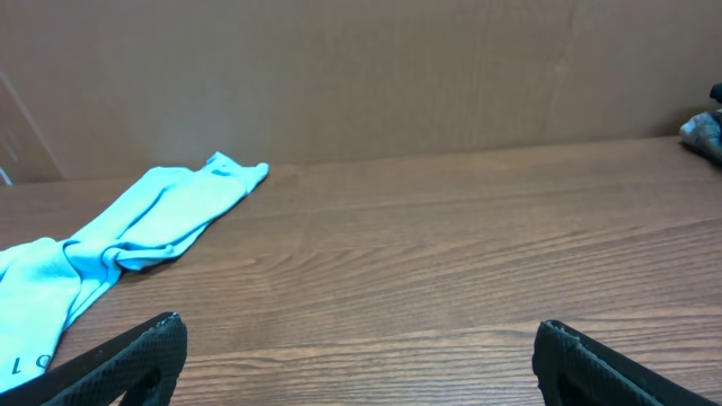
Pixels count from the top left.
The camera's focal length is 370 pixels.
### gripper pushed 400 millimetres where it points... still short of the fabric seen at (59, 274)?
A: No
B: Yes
A

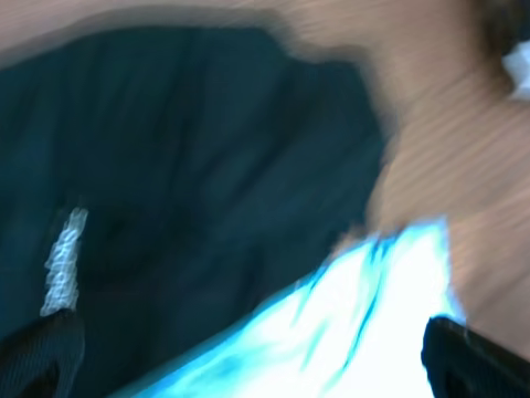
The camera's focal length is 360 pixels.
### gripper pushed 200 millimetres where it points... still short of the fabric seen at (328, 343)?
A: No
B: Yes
A

